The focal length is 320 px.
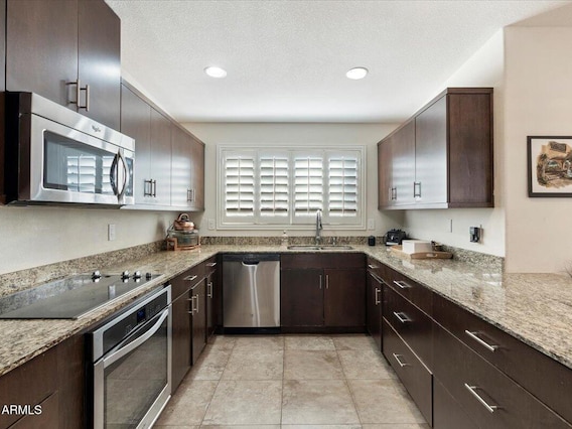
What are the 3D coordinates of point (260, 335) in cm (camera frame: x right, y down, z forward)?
(-27, 127, 336)

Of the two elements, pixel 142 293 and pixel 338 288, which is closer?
pixel 142 293

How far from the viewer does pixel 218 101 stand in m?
3.29

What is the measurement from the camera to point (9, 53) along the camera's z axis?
1147 mm

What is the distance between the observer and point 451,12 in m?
1.84

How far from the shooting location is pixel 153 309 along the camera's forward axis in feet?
5.76

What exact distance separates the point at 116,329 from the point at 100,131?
938 millimetres

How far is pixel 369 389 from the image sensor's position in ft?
7.62

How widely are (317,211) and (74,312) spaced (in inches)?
116

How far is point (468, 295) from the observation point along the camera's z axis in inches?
59.7

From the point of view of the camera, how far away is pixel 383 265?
8.80ft

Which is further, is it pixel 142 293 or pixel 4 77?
pixel 142 293

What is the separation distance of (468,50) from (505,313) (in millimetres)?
1939

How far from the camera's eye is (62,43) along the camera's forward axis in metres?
1.41

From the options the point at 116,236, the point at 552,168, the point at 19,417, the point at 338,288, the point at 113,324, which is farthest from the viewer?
the point at 338,288

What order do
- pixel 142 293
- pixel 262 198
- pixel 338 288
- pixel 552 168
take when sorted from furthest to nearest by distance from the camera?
pixel 262 198 > pixel 338 288 > pixel 552 168 > pixel 142 293

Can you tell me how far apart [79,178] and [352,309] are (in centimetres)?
277

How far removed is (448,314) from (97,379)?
1559 mm

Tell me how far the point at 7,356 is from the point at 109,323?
45 centimetres

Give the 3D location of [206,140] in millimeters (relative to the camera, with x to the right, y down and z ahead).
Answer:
(-990, -931, 4029)

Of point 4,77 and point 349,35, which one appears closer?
point 4,77

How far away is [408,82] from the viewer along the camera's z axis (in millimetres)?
2799

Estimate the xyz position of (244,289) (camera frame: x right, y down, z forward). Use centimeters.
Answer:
(-44, 79, 336)
